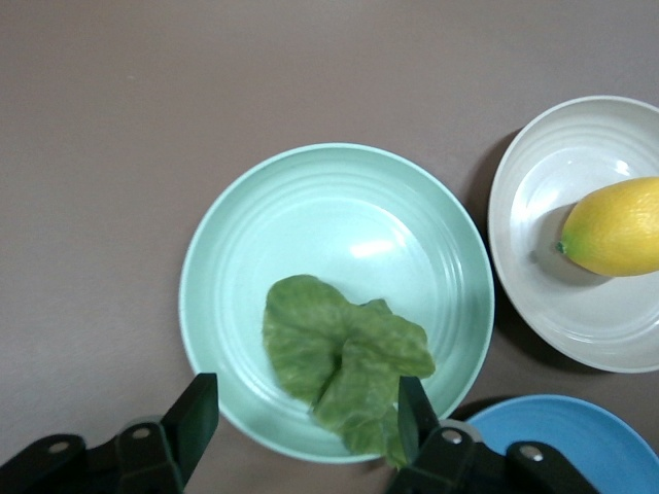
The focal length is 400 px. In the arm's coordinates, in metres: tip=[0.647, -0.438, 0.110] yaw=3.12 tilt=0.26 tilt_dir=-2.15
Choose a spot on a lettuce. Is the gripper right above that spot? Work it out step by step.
Lettuce: at (342, 360)
Where the gripper would land: (297, 366)
Offset right in the picture ≈ 0.028 m
Offset up in the picture ≈ 0.005 m
Picture right, in the arm's axes = (cos(yaw), sin(yaw)) = (cos(3.12), sin(3.12)) = (-1.000, 0.022)
Picture up, in the arm's axes = (-sin(yaw), cos(yaw)) = (-0.022, -1.000)
Move = offset right · picture right + offset up · picture up = 0.028 · (-1.000, 0.022) + 0.005 · (-0.022, -1.000) = (-0.028, -0.004) m
Target = tip + move = (0.647, -0.438) + (-0.028, -0.004) = (0.619, -0.442) m
Length of the move = √((-0.028)² + (-0.004)²) = 0.028 m
Lined up (within 0.02 m)? 0.028 ≥ 0.02, so no
